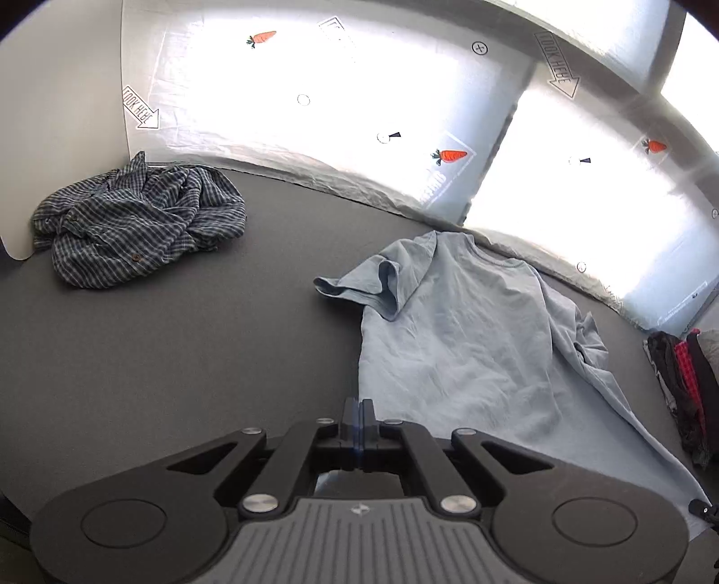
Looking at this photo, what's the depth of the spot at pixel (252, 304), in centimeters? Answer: It's 42.8 centimeters away.
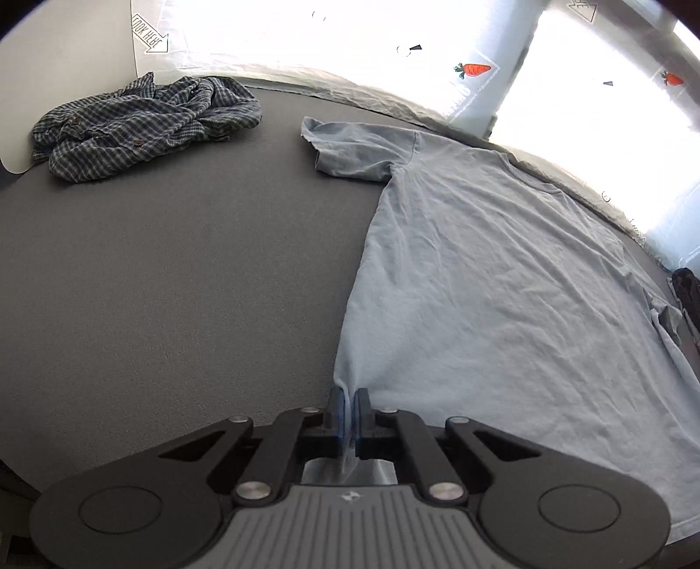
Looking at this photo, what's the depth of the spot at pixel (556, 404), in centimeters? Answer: It's 24.7 centimeters away.
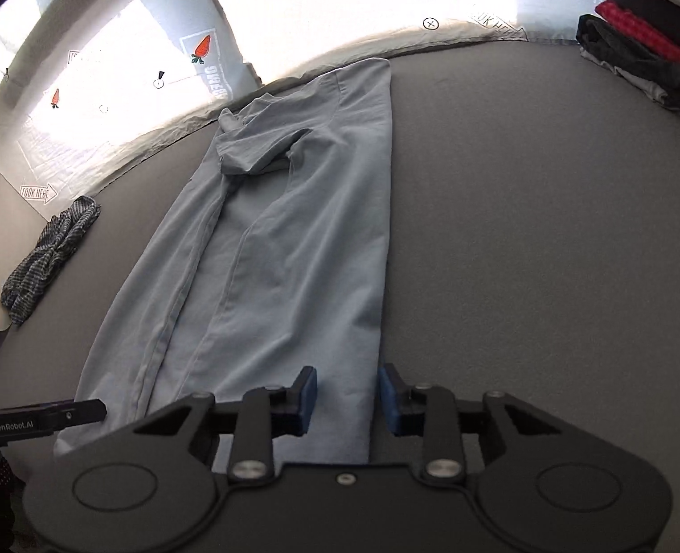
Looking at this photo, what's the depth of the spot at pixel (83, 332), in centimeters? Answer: It's 31.4 centimeters away.
